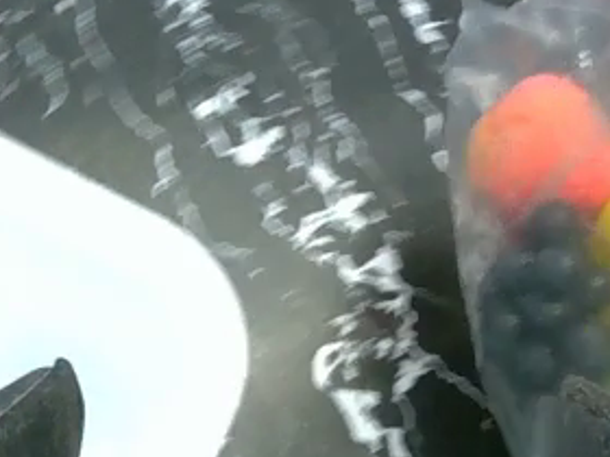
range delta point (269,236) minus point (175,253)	0.165 m
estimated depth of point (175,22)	0.462 m
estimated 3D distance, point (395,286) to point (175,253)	0.189 m
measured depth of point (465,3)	0.505 m
